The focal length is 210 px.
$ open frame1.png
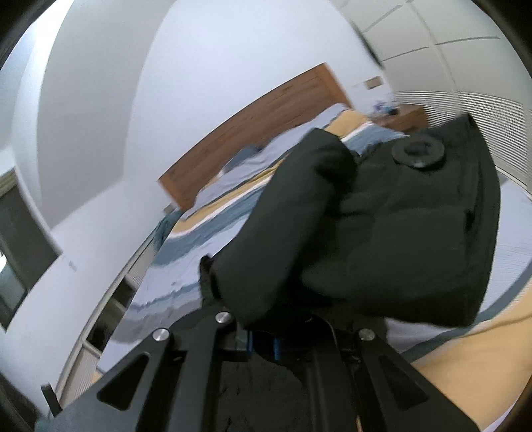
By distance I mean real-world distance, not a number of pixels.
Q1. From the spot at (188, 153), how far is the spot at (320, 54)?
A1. About 1.44 meters.

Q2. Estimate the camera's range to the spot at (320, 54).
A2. About 1.14 meters.

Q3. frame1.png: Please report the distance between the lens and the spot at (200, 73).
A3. About 1.32 meters.

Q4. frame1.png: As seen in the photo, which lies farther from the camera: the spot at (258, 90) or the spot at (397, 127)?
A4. The spot at (258, 90).

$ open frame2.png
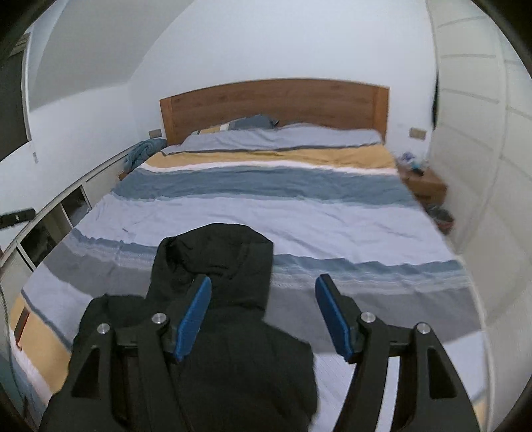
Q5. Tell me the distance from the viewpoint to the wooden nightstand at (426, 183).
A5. About 1.04 meters.

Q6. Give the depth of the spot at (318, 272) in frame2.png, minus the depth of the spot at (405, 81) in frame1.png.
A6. -0.47 meters.

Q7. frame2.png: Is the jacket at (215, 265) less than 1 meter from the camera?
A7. Yes.

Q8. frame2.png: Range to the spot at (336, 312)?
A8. About 0.08 meters.

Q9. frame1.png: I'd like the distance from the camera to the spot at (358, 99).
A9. About 1.31 meters.

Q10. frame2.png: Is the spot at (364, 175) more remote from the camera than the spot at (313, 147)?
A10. No.

